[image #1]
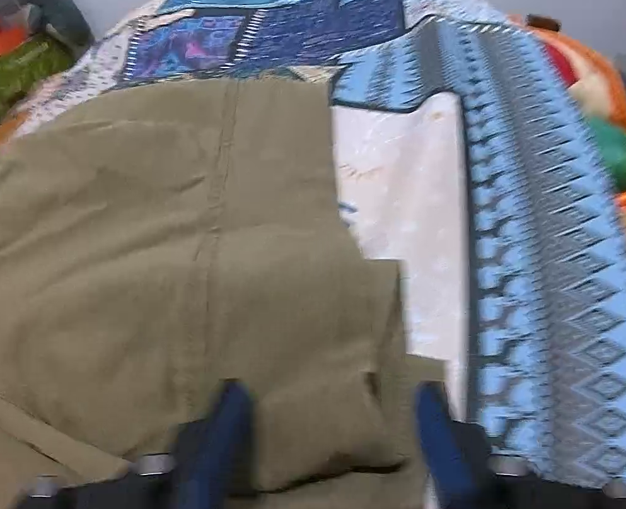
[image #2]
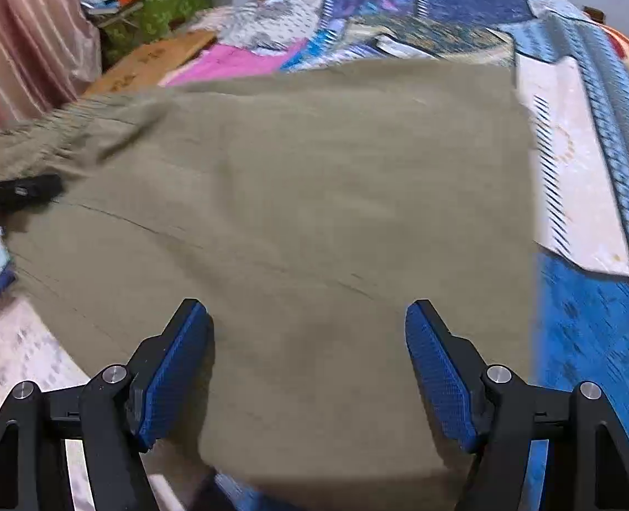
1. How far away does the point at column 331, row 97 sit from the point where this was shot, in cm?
20.7 cm
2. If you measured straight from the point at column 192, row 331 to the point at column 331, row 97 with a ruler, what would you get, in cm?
17.3 cm
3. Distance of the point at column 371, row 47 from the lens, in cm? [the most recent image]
29.7 cm
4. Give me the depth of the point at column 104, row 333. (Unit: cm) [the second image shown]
12.6 cm
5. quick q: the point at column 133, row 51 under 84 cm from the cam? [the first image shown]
yes
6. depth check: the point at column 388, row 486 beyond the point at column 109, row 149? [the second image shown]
no
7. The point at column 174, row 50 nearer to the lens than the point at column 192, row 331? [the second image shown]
no
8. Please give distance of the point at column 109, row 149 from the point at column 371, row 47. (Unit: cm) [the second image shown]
26.4 cm
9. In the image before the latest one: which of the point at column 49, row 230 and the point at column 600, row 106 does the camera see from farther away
the point at column 600, row 106
